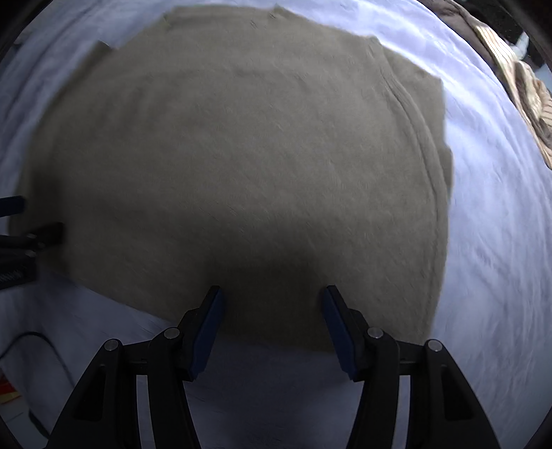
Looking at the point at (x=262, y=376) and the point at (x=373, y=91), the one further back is the point at (x=373, y=91).
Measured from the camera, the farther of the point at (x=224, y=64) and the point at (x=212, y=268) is the point at (x=224, y=64).
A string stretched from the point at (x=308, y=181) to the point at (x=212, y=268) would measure 80 mm.
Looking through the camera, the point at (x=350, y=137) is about 139 mm away.
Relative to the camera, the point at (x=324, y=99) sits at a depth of 143 mm.
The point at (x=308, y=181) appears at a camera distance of 134 mm.
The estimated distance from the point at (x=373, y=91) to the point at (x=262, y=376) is 229 mm.
